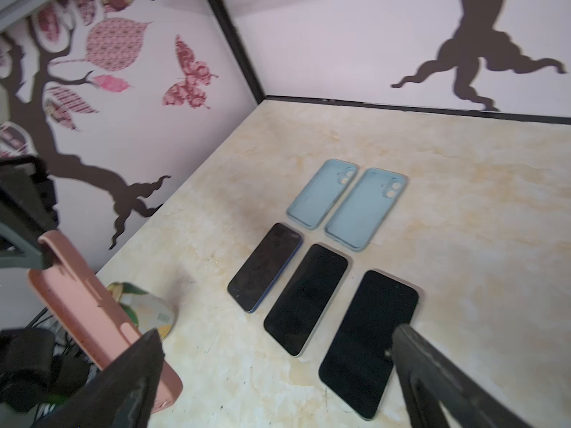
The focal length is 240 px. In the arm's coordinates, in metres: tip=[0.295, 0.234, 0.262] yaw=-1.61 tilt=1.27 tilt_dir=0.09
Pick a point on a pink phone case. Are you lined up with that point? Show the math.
Pink phone case: pixel (93, 307)
Spot straight below the gripper: (362, 411)
Gap right in the image ≈ -0.147 m
Gap up in the image ≈ 0.042 m
Image right, in the arm's axes = (cos(yaw), sin(yaw)) = (cos(-1.61), sin(-1.61)) = (-0.039, -0.999)
Image up, in the arm's axes = (-sin(yaw), cos(yaw)) = (0.999, -0.039)
Move = gap right × image right + gap up × image up = -0.147 × (-0.039, -0.999) + 0.042 × (0.999, -0.039) = (0.048, 0.145) m
Target = tip + move = (0.295, 0.234) + (0.048, 0.145) = (0.343, 0.379) m
Length of the move = √(0.048² + 0.145²) = 0.153 m
Lined up (within 0.02 m)? 0.153 ≥ 0.02, so no
